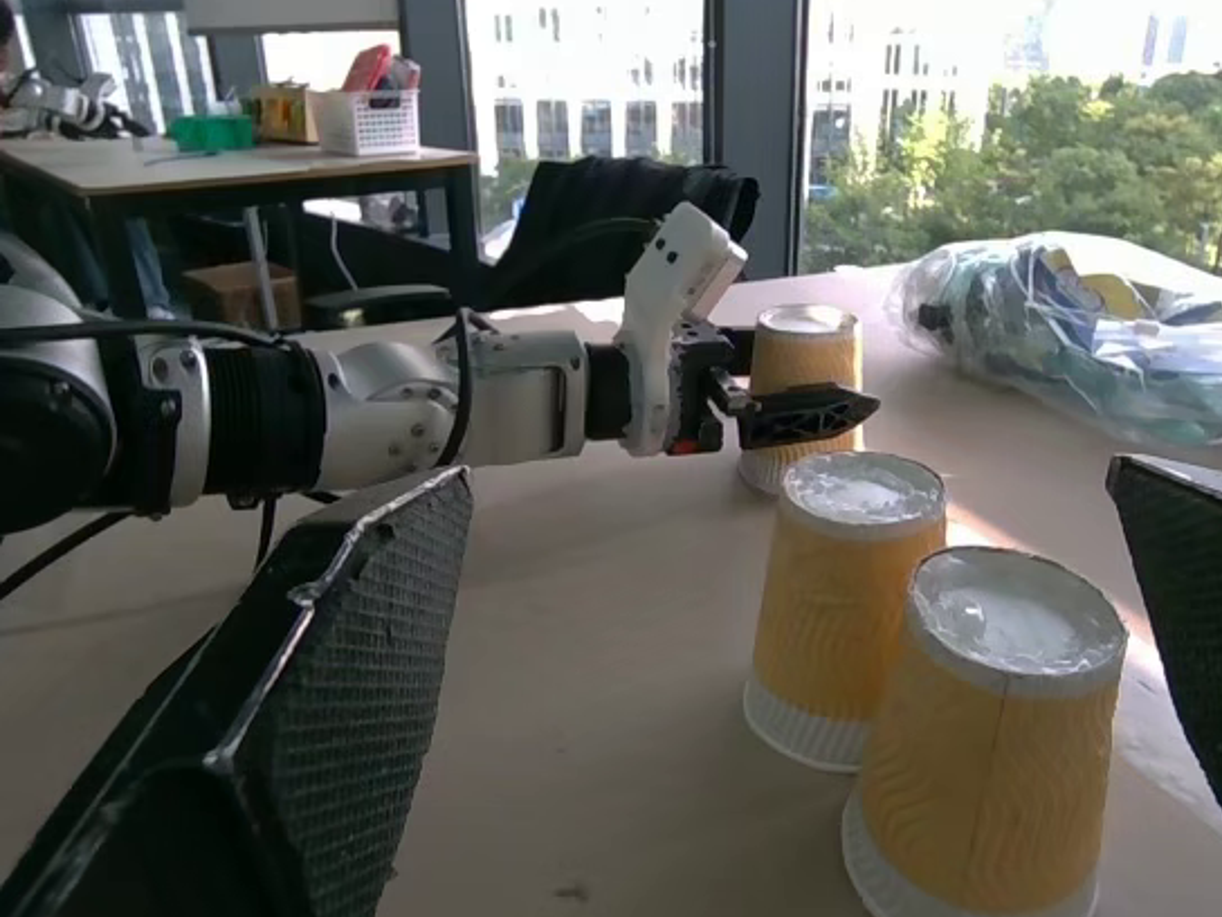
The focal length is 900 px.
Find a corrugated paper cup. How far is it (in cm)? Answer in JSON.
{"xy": [976, 807], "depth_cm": 21.5}
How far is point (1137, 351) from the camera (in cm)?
51.2
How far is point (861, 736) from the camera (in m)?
0.284
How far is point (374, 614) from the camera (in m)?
0.075
